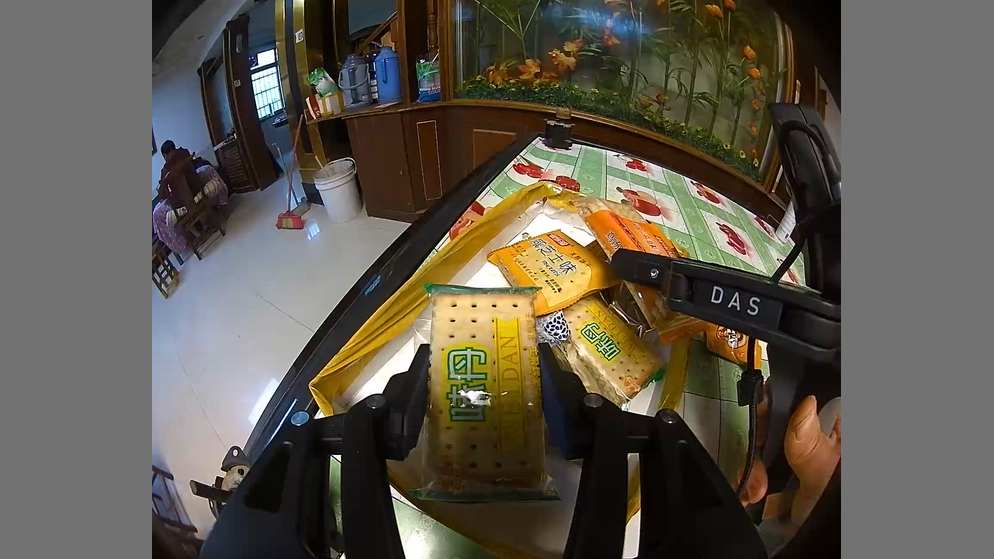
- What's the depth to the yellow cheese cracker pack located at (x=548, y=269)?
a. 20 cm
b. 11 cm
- a
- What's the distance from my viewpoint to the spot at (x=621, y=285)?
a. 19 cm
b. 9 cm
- a
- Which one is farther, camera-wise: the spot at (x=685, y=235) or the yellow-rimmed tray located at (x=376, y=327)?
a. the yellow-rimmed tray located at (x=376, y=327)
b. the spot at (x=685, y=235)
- b
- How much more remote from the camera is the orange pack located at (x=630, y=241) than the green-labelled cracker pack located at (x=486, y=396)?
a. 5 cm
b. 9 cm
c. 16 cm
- a
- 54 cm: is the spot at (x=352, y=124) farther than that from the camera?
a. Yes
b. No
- a
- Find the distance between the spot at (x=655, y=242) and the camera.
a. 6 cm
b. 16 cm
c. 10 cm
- b
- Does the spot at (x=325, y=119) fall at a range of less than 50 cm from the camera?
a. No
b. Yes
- a
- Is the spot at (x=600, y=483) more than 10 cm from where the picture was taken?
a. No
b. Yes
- a
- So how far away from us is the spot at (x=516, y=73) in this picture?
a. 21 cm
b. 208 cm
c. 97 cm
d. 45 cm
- c
